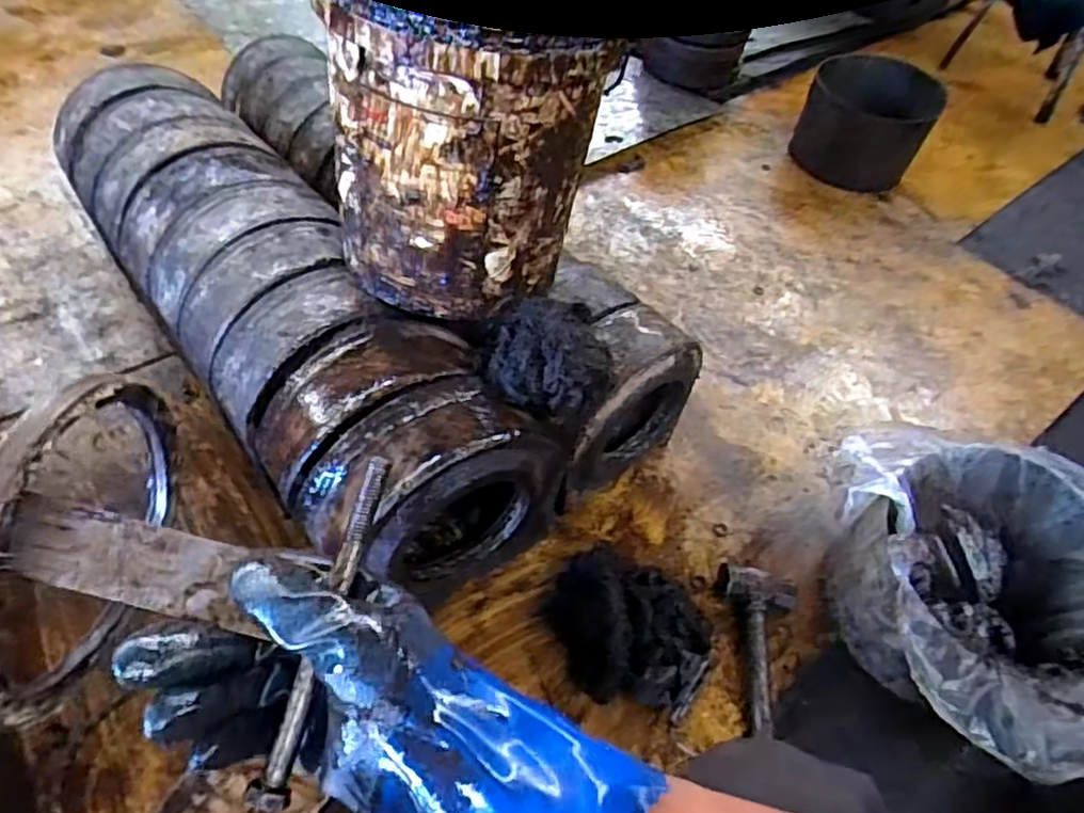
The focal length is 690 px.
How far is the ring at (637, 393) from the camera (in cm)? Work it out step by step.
Opposite edges: (638, 301), (601, 487)
Real size ≈ 25.4 cm
Size in pixels = √((638 − 601)² + (487 − 301)²) = 190 px
Depth = focal length × real size / size in pixels = 690 × 25.4 / 190 = 92.2 cm
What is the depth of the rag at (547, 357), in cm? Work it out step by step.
Opposite edges: (480, 357), (612, 357)
Real size ≈ 15.3 cm
Size in pixels = 612 − 480 = 132 px
Depth = focal length × real size / size in pixels = 690 × 15.3 / 132 = 80.0 cm
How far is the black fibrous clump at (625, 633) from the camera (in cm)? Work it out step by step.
Opposite edges: (545, 595), (705, 676)
Real size ≈ 22.0 cm
Size in pixels = √((705 − 545)² + (676 − 595)²) = 179 px
Depth = focal length × real size / size in pixels = 690 × 22.0 / 179 = 84.8 cm
